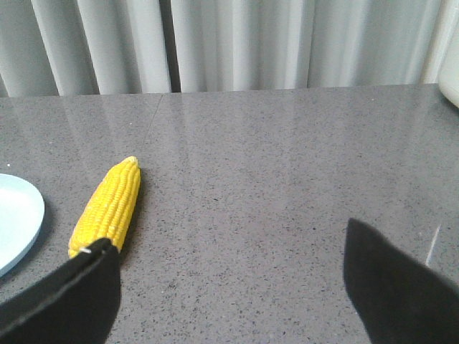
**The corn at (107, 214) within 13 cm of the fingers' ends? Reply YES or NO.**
NO

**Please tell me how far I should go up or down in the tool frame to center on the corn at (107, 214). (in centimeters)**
11 cm down

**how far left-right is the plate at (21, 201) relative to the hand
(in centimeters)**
26 cm to the left

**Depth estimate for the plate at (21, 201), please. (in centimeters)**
roughly 44 cm

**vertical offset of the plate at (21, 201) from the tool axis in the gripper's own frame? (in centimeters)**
13 cm down

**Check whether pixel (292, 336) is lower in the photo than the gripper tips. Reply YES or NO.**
YES

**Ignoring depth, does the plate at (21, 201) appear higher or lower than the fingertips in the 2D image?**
higher

